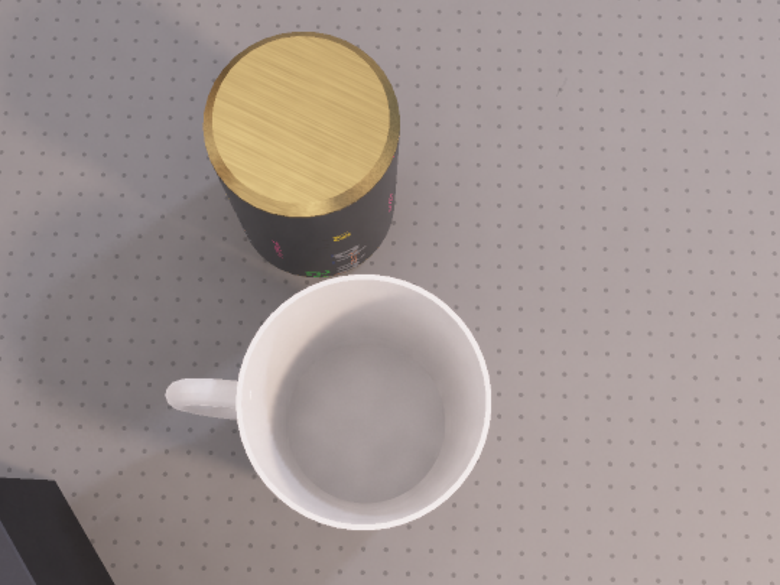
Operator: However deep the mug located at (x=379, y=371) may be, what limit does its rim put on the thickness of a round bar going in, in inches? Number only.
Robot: 3.3
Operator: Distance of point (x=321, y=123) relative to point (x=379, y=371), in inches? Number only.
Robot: 5.2
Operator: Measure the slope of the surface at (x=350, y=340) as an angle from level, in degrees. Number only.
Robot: 84
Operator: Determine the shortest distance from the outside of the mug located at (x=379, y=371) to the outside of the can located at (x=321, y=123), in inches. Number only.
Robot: 1.0
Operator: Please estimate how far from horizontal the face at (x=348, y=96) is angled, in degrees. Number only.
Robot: 0
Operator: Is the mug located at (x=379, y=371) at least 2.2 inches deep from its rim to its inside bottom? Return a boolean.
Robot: True
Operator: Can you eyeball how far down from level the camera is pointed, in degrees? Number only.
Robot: 78
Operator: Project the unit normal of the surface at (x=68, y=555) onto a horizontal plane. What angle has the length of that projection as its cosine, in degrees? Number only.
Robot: 0
